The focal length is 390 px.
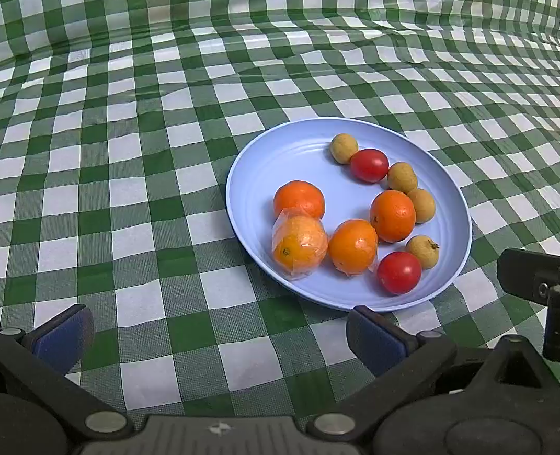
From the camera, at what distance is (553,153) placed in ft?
1.333

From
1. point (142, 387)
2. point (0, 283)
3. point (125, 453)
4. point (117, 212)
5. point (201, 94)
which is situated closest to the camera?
point (125, 453)

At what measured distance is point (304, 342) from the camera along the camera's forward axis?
9.51 inches

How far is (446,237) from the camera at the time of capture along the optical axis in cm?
29.9

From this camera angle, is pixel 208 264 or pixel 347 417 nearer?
pixel 347 417

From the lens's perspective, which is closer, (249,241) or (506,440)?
(506,440)

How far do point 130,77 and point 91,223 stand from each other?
0.757 feet

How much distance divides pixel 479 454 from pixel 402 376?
0.027 m

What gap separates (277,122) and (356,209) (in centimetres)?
13.0

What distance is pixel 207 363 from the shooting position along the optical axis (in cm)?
22.6

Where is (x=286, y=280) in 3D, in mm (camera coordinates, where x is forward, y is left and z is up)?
(265, -5, -36)

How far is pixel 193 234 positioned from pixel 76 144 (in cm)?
17.2

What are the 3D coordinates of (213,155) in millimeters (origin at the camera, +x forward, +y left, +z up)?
(353, 61, 67)

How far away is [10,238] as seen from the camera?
0.266 m

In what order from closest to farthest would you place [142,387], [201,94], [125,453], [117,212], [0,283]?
1. [125,453]
2. [142,387]
3. [0,283]
4. [117,212]
5. [201,94]

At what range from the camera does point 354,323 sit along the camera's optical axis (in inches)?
5.34

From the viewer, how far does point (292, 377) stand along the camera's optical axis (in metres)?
0.225

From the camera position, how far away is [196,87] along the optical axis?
16.38 inches

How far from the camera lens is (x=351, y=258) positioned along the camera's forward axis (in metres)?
0.261

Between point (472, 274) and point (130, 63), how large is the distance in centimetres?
45.8

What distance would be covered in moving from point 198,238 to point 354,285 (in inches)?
4.77

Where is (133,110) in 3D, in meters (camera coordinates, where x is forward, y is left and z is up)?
(0.385, 0.156, 0.127)

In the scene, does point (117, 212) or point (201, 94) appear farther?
point (201, 94)
